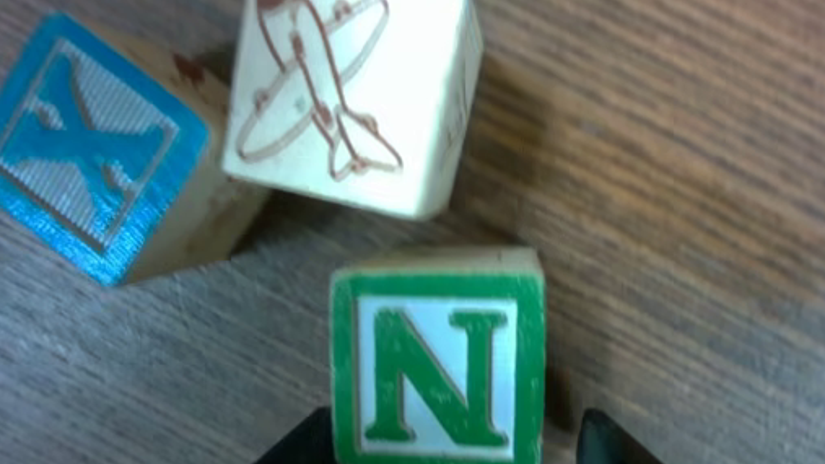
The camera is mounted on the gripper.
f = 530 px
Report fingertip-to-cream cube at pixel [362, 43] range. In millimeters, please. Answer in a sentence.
The gap from the gripper tips to the cream cube at pixel [362, 43] is around 67 millimetres.
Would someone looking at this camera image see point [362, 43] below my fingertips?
No.
